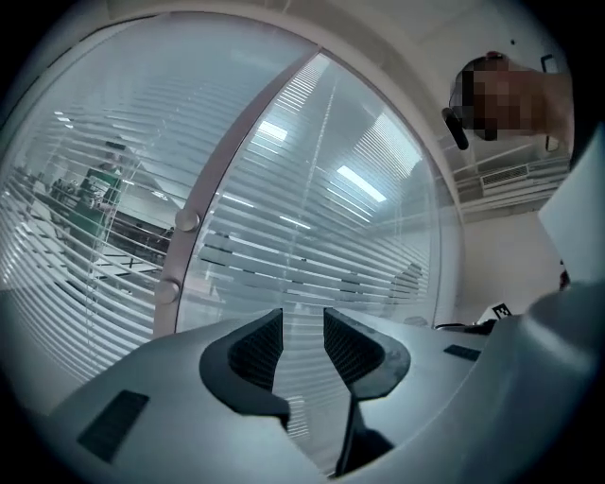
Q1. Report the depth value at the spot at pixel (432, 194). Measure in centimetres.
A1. Relative to the camera, the spot at pixel (432, 194) sits at a depth of 64 centimetres.

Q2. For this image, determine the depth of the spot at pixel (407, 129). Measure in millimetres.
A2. Seen from the camera, the spot at pixel (407, 129) lies at a depth of 610 millimetres.

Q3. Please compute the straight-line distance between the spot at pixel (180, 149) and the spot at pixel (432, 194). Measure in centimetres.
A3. The 3D distance between the spot at pixel (180, 149) and the spot at pixel (432, 194) comes to 106 centimetres.

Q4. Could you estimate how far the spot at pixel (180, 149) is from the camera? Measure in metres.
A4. The spot at pixel (180, 149) appears at a camera distance of 0.15 metres.

